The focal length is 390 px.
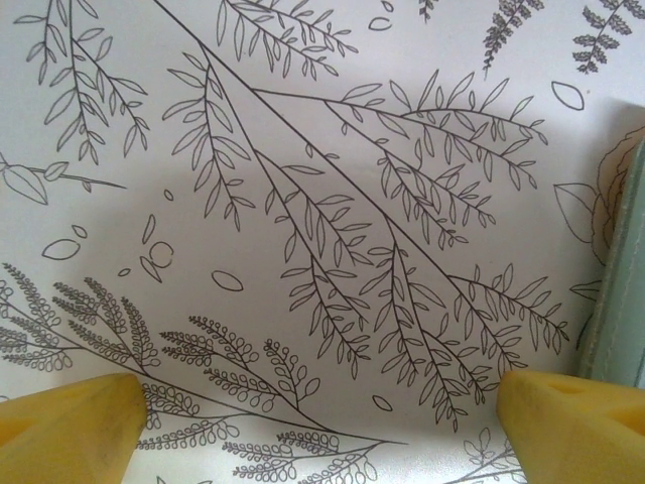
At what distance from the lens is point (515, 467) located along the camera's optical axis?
0.315 feet

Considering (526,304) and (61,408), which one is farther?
(526,304)

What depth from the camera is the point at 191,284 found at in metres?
0.092

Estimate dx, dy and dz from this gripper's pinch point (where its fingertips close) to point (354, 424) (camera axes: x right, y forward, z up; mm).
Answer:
(5, 1, -10)

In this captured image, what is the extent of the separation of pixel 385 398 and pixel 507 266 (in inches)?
1.69

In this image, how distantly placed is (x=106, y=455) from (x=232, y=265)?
0.047 m

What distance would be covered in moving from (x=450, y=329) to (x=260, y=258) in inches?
1.90

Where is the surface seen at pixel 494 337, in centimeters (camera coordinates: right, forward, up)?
(4.0, 9.4, -2.3)

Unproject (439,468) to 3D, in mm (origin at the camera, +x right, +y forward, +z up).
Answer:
(28, 96, -56)

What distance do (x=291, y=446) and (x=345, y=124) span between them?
0.256 feet

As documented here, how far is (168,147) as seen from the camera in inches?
3.55

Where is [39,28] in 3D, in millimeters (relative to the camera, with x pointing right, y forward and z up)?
(-65, 88, 48)

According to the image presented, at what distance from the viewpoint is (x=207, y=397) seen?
9.4cm

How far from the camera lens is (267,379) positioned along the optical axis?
0.094 metres

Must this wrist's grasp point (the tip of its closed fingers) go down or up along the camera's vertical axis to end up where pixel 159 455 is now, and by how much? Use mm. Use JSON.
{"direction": "down", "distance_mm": 18}

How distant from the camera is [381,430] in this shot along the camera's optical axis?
0.312 feet

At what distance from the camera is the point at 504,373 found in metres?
0.094

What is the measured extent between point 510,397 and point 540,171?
5.3cm

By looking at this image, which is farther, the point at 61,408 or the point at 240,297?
the point at 240,297

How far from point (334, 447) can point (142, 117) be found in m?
0.090

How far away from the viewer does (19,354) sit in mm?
93

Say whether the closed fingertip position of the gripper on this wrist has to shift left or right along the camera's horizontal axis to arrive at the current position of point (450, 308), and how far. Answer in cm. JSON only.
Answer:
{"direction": "right", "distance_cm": 2.8}

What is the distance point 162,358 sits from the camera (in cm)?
9.3

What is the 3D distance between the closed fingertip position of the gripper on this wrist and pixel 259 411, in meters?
0.019
